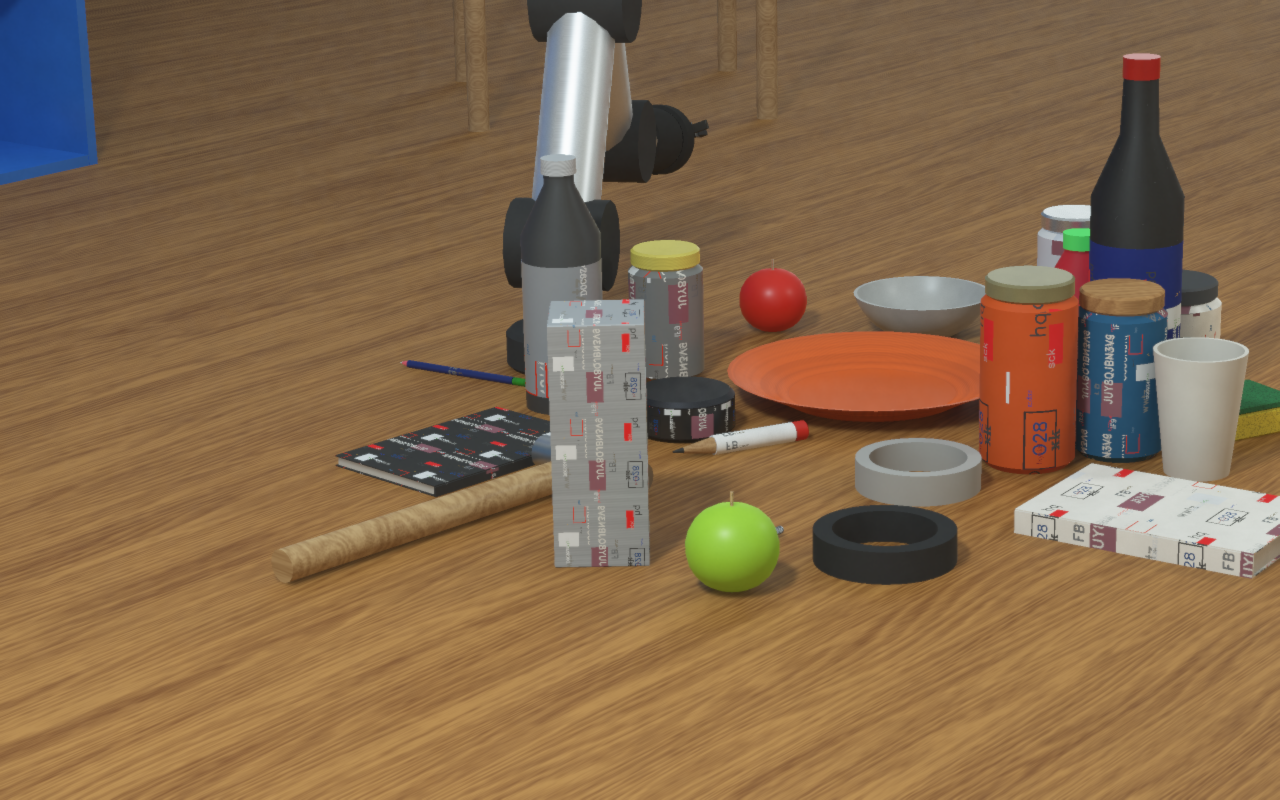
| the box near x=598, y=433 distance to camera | 6.3ft |
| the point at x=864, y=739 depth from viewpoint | 5.4ft |
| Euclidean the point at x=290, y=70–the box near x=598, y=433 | 7.3ft |
